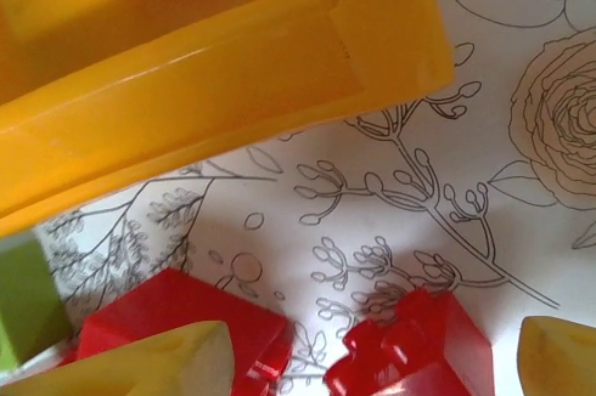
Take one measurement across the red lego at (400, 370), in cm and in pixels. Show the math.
Actual size ≈ 3.7 cm
Opposite edges: (330, 370), (492, 370)
Apparent size = 492 - 330 = 162 px
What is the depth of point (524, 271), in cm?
11.5
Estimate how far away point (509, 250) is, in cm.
11.5
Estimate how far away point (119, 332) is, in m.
0.106
